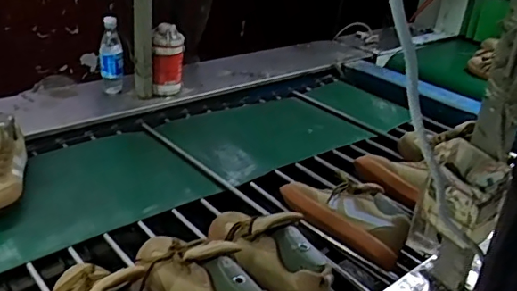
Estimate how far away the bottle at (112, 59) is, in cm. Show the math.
Edges: (109, 15), (112, 94)
Real size across the view ≈ 21.9 cm
Size in the image = √((112 - 109)² + (94 - 15)²) = 79 px
Focal length ≈ 520 px
Distance from the camera = focal length × real size / size in the image = 520 × 21.9 / 79 = 144.2 cm
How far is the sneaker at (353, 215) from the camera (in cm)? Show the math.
Edges: (281, 186), (397, 259)
Real size across the view ≈ 27.2 cm
Size in the image = √((397 - 281)² + (259 - 186)²) = 137 px
Distance from the camera = focal length × real size / size in the image = 520 × 27.2 / 137 = 103.2 cm
